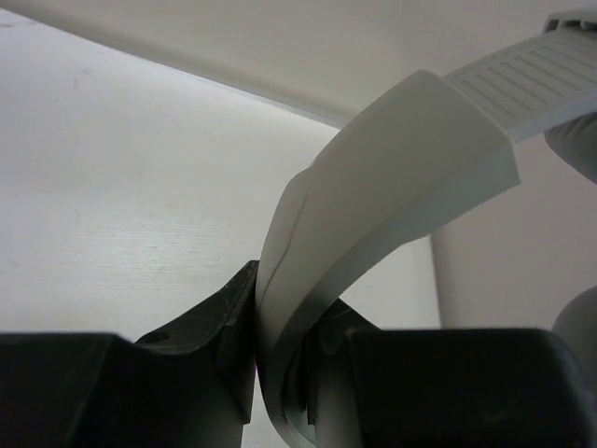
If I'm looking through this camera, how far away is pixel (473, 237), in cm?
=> Roughly 89.6 cm.
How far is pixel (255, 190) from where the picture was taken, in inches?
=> Roughly 23.7 in.
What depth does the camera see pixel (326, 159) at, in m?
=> Roughly 0.099 m.
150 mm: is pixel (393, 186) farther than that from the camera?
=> No.
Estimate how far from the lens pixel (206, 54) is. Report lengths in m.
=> Roughly 0.544 m.
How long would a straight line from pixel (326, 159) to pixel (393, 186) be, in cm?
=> Roughly 2.8 cm.
